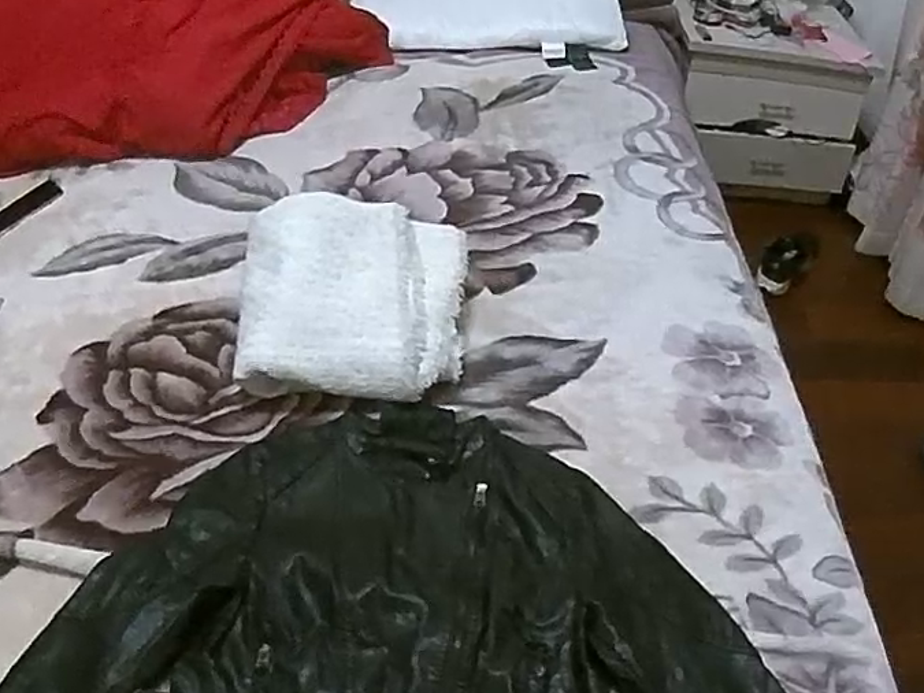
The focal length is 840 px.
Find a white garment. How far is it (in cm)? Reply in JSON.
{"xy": [355, 295], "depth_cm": 94.5}
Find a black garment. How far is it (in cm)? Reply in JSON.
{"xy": [393, 611], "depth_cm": 80.6}
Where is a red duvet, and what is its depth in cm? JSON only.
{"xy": [164, 4], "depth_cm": 123.6}
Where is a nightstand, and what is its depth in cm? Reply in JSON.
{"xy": [774, 104], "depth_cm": 185.3}
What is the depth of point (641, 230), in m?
1.265
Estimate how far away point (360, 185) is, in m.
1.276
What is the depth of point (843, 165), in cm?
199.0
